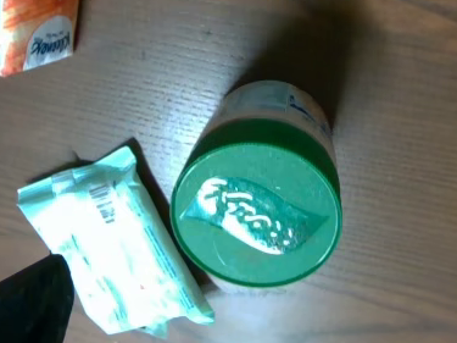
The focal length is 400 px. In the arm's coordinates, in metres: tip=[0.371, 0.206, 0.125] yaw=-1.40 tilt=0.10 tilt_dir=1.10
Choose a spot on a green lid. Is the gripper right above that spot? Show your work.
Green lid: at (257, 214)
Spot straight below the gripper: (275, 183)
Error right in the picture: about -0.006 m
Error up in the picture: about -0.012 m
Picture right, in the arm's axes = (cos(yaw), sin(yaw)) = (cos(-1.40), sin(-1.40)) = (0.170, -0.985)
Picture up, in the arm's axes = (-sin(yaw), cos(yaw)) = (0.985, 0.170)
Move = error right * picture right + error up * picture up = -0.006 * (0.170, -0.985) + (-0.012) * (0.985, 0.170) = (-0.013, 0.004) m
New position = tip + move = (0.371, 0.206) + (-0.013, 0.004) = (0.358, 0.210) m
Distance to move = sqrt((-0.013)^2 + 0.004^2) = 0.014 m
Lined up (within 0.02 m)? 0.014 < 0.02, so yes
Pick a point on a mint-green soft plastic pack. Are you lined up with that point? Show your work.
Mint-green soft plastic pack: at (87, 208)
Spot straight below the gripper: (275, 183)
Error right in the picture: about -0.116 m
Error up in the picture: about -0.056 m
Picture right, in the arm's axes = (cos(yaw), sin(yaw)) = (cos(-1.40), sin(-1.40)) = (0.170, -0.985)
Picture up, in the arm's axes = (-sin(yaw), cos(yaw)) = (0.985, 0.170)
Move = error right * picture right + error up * picture up = -0.116 * (0.170, -0.985) + (-0.056) * (0.985, 0.170) = (-0.075, 0.105) m
New position = tip + move = (0.371, 0.206) + (-0.075, 0.105) = (0.296, 0.311) m
Distance to move = sqrt((-0.075)^2 + 0.105^2) = 0.129 m
Lined up (within 0.02 m)? 0.129 >= 0.02, so no
